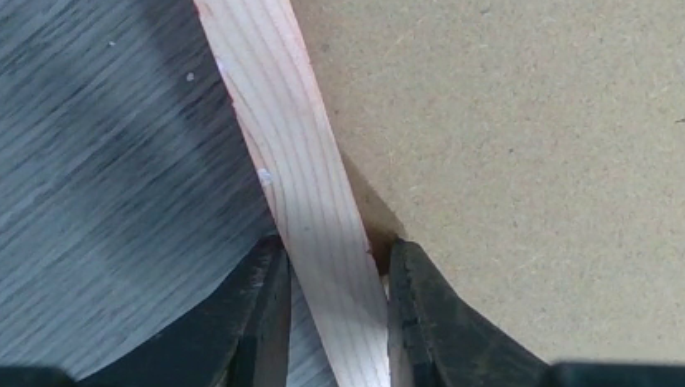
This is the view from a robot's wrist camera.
1. how far between point <38, 275> and point <498, 40>
A) 6 cm
B) 10 cm
C) 3 cm
D) 2 cm
B) 10 cm
2. Report the depth value at point <512, 4>.
A) 26 cm
B) 7 cm
C) 4 cm
D) 13 cm
D) 13 cm
3. distance camera point <603, 57>
A) 5 cm
B) 14 cm
C) 8 cm
D) 3 cm
B) 14 cm
4. For this image, determine the depth of point <134, 151>.
A) 14 cm
B) 22 cm
A) 14 cm
5. Would you say point <17, 272> sits under 30 cm away from the camera?
A) No
B) Yes
B) Yes
